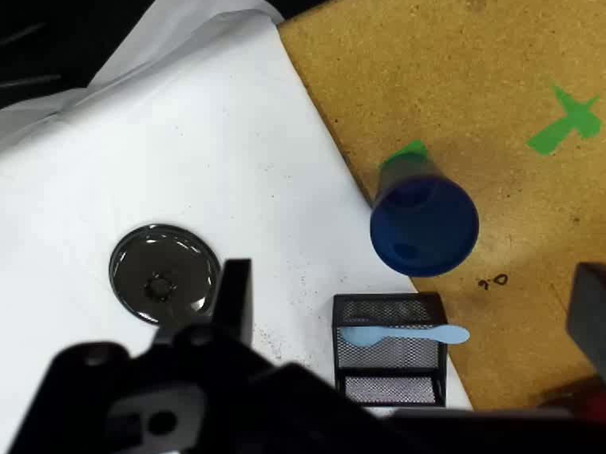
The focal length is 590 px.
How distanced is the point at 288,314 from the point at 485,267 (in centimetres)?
21.6

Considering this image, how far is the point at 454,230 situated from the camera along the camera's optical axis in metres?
0.481

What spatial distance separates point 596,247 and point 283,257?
0.317 meters

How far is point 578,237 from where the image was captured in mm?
586

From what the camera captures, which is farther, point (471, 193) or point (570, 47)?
point (471, 193)

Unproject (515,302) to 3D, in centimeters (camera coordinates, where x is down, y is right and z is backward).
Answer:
(7.9, 22.4, -61.9)

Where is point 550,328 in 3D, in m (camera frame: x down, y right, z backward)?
(0.108, 0.263, -0.626)

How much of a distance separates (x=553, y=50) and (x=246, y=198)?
321 mm

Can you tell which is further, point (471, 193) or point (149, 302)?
point (149, 302)

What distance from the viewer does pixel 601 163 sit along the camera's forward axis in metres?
0.557

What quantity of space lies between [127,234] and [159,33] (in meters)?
0.803

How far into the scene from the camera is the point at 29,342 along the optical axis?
694 millimetres

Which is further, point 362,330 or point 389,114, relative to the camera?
point 362,330

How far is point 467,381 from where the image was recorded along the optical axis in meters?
0.660

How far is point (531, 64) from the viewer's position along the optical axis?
52.8 cm

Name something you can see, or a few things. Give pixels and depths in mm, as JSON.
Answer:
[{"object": "light blue spoon", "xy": [406, 334], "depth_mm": 592}]

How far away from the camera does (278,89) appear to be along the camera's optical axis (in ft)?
1.822

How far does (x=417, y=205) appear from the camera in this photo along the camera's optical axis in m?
0.496
